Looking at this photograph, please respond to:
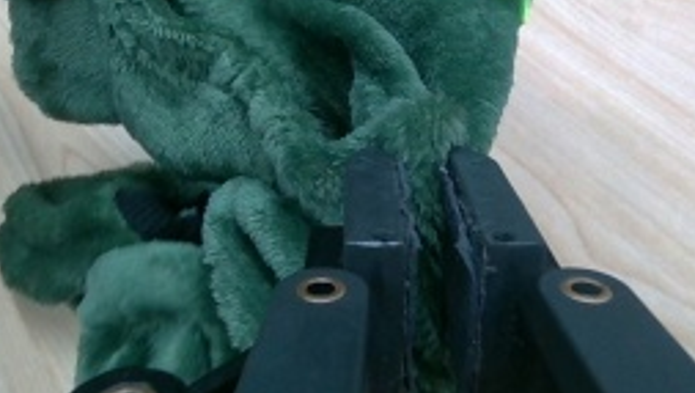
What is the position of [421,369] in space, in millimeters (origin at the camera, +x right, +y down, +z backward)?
(11, 26, -91)

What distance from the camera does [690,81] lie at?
250mm

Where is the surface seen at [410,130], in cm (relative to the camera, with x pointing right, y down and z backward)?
(1.0, -1.1, -9.7)

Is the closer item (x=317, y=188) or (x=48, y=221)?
(x=317, y=188)

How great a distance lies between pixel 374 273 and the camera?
0.252 feet

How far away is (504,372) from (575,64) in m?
0.21

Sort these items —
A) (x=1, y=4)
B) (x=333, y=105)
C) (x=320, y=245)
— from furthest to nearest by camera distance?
1. (x=1, y=4)
2. (x=333, y=105)
3. (x=320, y=245)

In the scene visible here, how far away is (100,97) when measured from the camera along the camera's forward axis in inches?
6.69

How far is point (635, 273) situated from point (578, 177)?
0.139 feet

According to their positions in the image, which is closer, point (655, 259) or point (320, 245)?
point (320, 245)

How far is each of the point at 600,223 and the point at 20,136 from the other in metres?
0.24

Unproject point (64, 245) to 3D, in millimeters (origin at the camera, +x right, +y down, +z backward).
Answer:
(-89, 15, -191)

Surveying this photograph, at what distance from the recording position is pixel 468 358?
0.08m

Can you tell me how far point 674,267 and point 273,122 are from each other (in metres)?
0.16

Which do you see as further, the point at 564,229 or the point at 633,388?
the point at 564,229

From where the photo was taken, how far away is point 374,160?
9.5 centimetres

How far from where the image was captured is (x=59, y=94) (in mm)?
173

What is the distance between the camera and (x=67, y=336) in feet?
0.68

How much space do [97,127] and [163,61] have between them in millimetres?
129

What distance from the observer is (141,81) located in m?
0.15

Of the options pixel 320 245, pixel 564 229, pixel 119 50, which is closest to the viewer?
pixel 320 245

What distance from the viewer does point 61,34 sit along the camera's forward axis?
16.4cm

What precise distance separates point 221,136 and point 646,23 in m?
0.23
